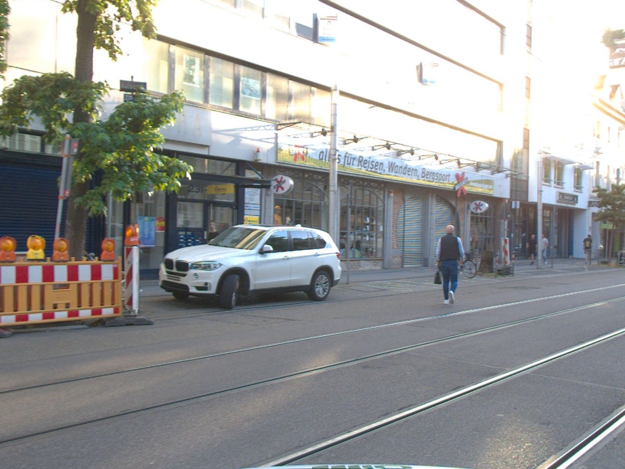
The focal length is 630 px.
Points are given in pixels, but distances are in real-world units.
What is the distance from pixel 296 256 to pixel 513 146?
26.4 metres

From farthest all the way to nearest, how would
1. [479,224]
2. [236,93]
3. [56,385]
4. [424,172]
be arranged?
[479,224]
[424,172]
[236,93]
[56,385]

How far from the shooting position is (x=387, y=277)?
79.1ft

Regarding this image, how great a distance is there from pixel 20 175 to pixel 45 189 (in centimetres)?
67

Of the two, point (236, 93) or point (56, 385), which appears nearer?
point (56, 385)

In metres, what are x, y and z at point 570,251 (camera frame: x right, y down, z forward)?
(19.61, 1.20, 47.35)

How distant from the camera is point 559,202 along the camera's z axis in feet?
139

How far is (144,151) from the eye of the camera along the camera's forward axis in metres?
11.2

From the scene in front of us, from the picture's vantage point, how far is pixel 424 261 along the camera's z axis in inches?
1196

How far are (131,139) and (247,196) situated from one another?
9.95m

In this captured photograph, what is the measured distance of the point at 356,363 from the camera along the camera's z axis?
798cm

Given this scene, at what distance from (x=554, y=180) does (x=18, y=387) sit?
40568mm

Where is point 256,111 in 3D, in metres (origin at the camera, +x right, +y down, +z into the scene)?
(-1.93, -4.01, 21.69)

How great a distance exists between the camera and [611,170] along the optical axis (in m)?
51.9

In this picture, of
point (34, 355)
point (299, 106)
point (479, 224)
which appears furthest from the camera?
point (479, 224)

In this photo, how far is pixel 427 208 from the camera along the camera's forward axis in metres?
30.3

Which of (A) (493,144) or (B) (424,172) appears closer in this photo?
(B) (424,172)

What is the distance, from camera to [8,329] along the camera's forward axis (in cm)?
951

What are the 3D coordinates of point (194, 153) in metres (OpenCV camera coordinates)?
(-3.50, -2.29, 18.77)

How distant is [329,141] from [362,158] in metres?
2.10

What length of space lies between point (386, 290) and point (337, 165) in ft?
13.3

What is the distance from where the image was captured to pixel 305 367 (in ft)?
25.0

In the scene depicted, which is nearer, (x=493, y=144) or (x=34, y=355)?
(x=34, y=355)
